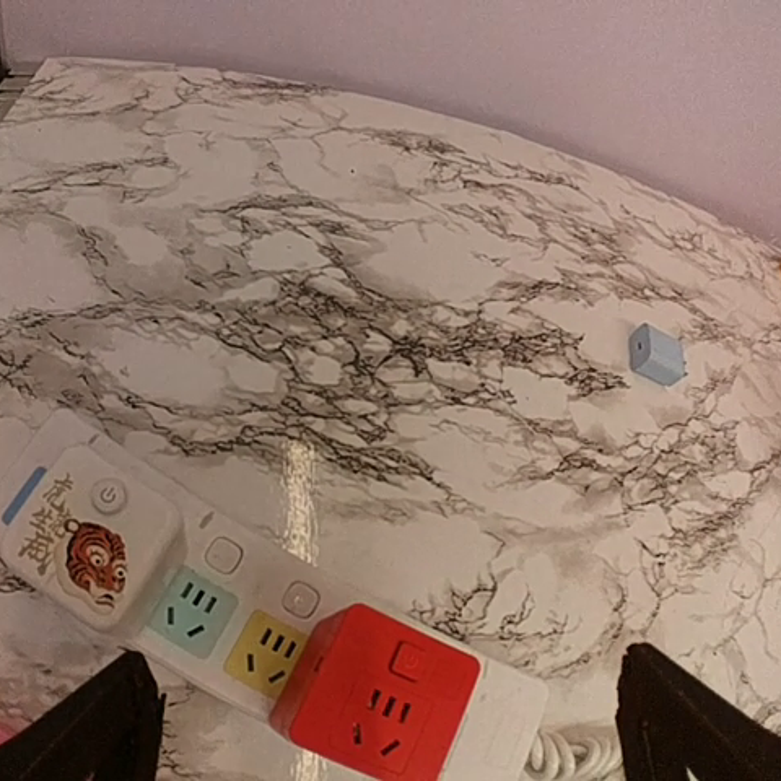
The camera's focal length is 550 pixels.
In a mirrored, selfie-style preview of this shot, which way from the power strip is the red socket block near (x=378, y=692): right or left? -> left
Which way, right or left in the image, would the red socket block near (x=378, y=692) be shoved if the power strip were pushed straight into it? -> right
